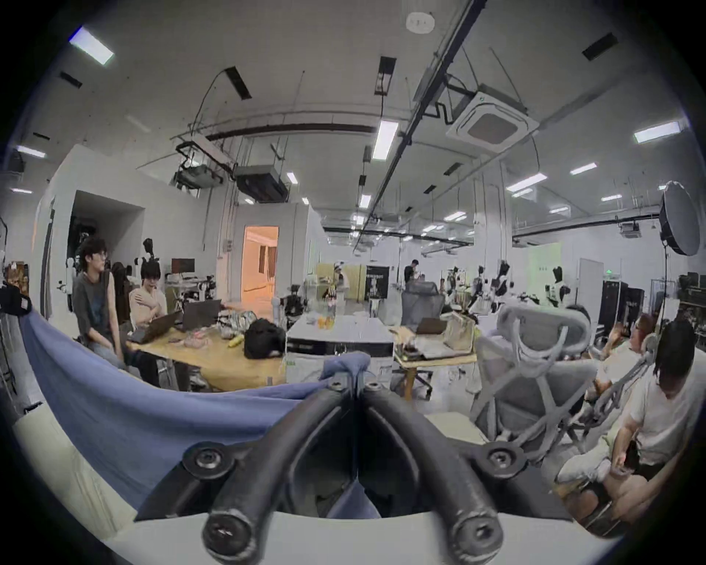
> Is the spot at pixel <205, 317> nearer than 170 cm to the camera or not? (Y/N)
Y
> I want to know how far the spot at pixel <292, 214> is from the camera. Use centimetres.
Depth: 576.0 cm.
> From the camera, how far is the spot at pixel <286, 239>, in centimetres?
About 577.0 cm from the camera.
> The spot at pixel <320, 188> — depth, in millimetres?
The camera is 8291 mm from the spot at pixel <320, 188>.
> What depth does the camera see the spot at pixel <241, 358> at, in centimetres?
The spot at pixel <241, 358> sits about 92.8 cm away.
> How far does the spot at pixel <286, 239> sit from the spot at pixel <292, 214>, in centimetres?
approx 75.3 cm
